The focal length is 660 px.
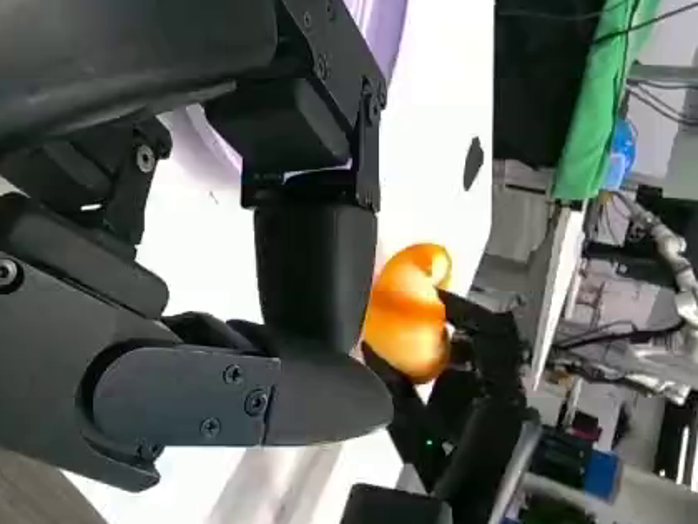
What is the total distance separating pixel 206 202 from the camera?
0.282 meters

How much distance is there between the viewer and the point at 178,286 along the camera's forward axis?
27.9 cm

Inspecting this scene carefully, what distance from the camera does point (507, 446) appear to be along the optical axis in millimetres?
363

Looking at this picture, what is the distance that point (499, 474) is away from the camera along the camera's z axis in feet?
1.183

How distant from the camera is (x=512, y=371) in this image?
14.83 inches

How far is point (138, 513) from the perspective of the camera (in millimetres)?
304

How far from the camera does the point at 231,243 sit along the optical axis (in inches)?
12.14
